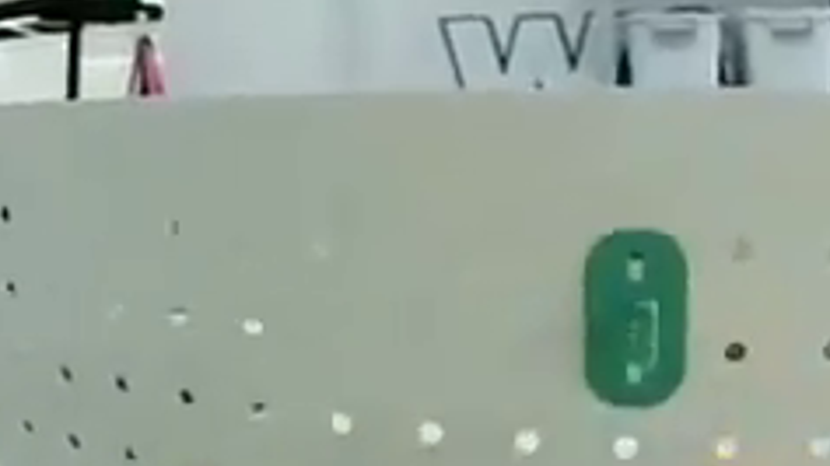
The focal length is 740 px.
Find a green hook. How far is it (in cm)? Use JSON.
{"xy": [639, 317], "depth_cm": 17.4}
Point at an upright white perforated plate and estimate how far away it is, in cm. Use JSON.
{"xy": [372, 439], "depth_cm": 19.1}
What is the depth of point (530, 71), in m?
2.613
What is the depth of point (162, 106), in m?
0.206
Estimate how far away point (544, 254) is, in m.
0.180
